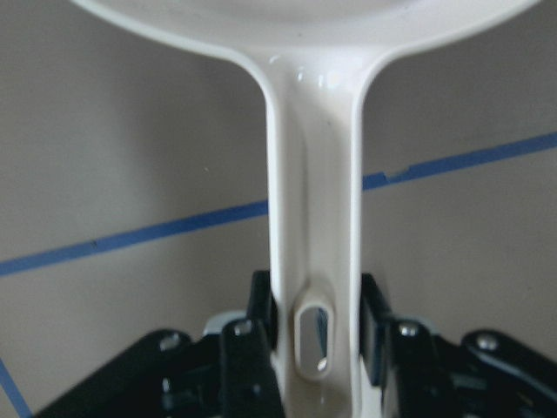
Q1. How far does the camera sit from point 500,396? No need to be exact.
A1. Around 4 inches.

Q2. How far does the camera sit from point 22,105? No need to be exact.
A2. Around 10 inches.

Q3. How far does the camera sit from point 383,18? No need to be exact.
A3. Around 6 inches.

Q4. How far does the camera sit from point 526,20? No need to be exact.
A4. Around 10 inches.

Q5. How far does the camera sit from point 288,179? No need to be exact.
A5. Around 6 inches.

